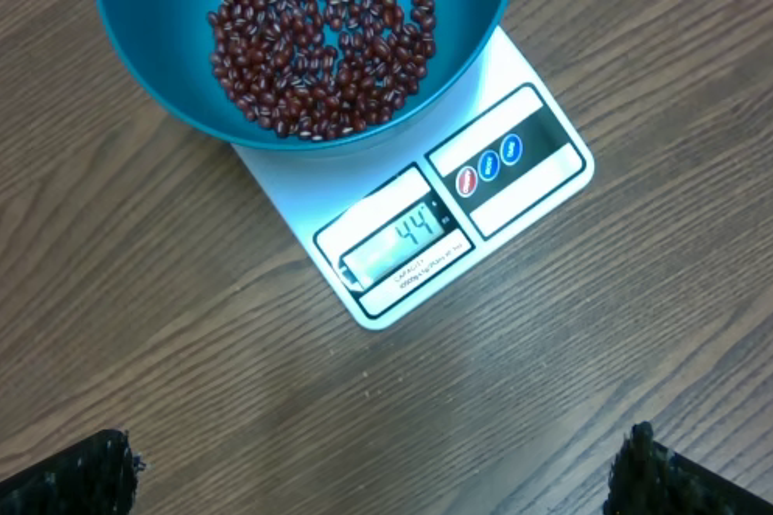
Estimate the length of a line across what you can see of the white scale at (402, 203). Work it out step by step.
Real size ~ 15.1 cm
Edge pixels: (302, 243), (538, 78)
Apparent size = sqrt((538 - 302)**2 + (243 - 78)**2) = 288 px
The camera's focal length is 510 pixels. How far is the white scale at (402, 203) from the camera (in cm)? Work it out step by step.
Depth = focal length * real size / apparent size = 510 * 15.1 / 288 = 26.7 cm
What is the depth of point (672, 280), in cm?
27.4
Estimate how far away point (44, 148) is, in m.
0.30
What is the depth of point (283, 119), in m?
0.25
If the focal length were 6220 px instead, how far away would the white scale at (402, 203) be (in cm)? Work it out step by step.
Depth = focal length * real size / apparent size = 6220 * 15.1 / 288 = 326.1 cm
